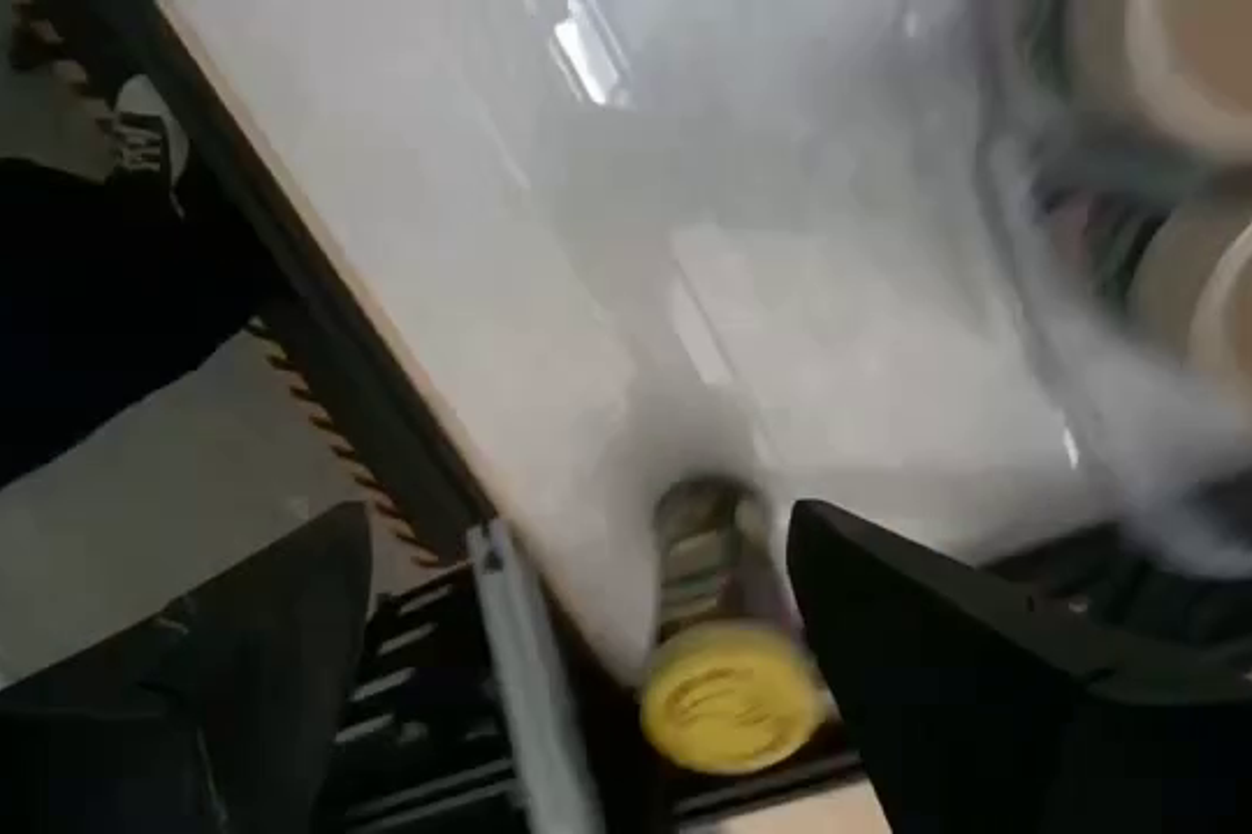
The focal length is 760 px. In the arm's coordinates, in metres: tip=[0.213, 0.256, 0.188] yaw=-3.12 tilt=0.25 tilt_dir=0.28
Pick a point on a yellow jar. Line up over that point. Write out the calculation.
Yellow jar: pixel (722, 693)
Where the gripper would land: (683, 256)
Error right in the picture ≈ 0.027 m
Error up in the picture ≈ -0.102 m
Picture right, in the arm's axes = (cos(yaw), sin(yaw)) = (cos(-3.12), sin(-3.12)) = (-1.000, -0.022)
Picture up, in the arm's axes = (-sin(yaw), cos(yaw)) = (0.022, -1.000)
Move = error right × picture right + error up × picture up = 0.027 × (-1.000, -0.022) + (-0.102) × (0.022, -1.000) = (-0.029, 0.101) m
Target = tip + move = (0.213, 0.256) + (-0.029, 0.101) = (0.184, 0.357) m
Distance to move = √((-0.029)² + 0.101²) = 0.105 m
Lined up before moving (within 0.02 m)? 0.105 ≥ 0.02, so no
